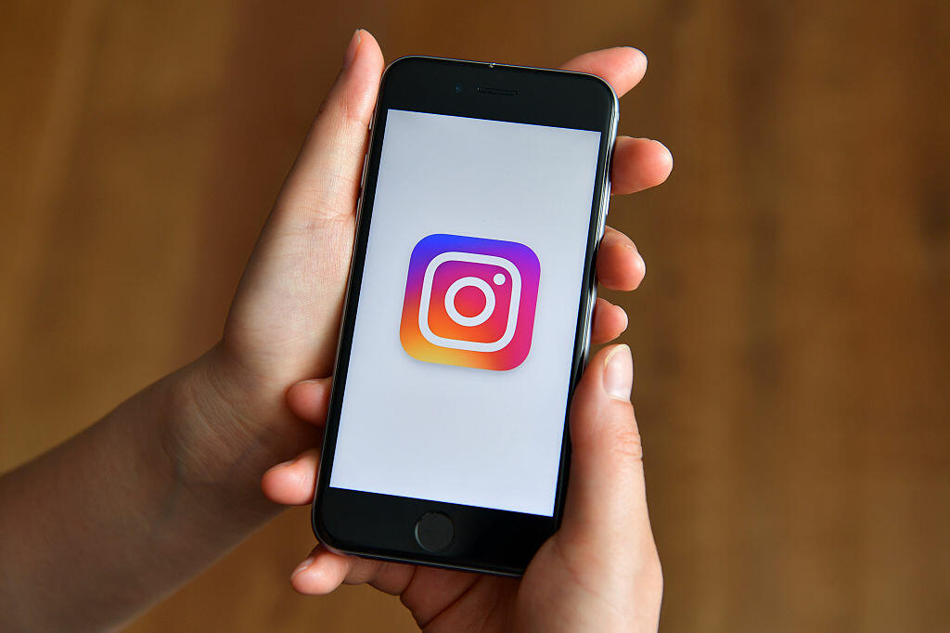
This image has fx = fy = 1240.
Seen from the camera, the black smartphone located at (465, 316) lies at a depth of 33.8 centimeters.
Seen from the camera, the spot at (810, 469) lies at a depth of 47.5 centimeters.
Seen from the camera, the spot at (629, 464) lies at a depth of 30.6 centimeters.
Seen from the camera, the spot at (150, 500) lies at a depth of 38.2 centimeters.
Seen from the camera, the spot at (244, 465) lies at a depth of 37.3 centimeters.
Between the black smartphone located at (465, 316) and the spot at (629, 464), the distance is 6.3 centimeters.
distance from the spot at (810, 469) to the spot at (150, 500) is roughly 24.6 centimeters
